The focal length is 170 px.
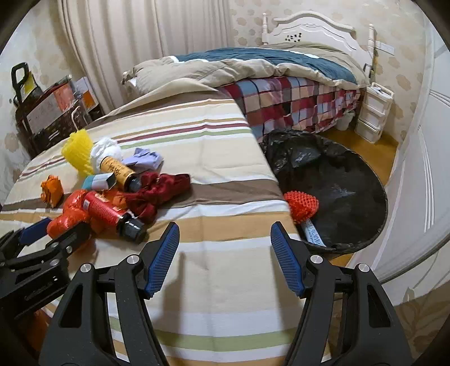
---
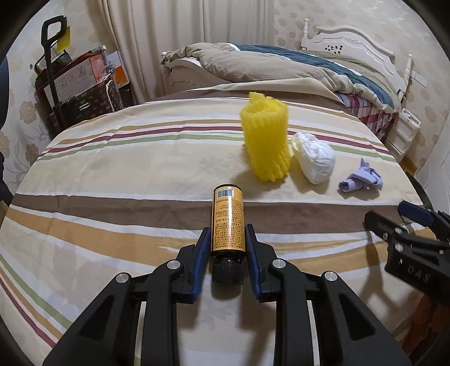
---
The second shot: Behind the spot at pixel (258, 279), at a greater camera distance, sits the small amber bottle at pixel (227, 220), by 4 cm.
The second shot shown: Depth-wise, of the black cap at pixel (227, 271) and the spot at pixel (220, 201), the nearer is the black cap at pixel (227, 271).
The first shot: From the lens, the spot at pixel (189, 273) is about 11 cm away.
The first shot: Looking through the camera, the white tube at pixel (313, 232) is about 31 cm away.
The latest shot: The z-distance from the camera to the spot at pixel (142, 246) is 12 cm.
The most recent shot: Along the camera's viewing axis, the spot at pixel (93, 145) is 22 cm out.
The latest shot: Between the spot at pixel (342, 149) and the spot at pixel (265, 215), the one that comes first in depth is the spot at pixel (265, 215).
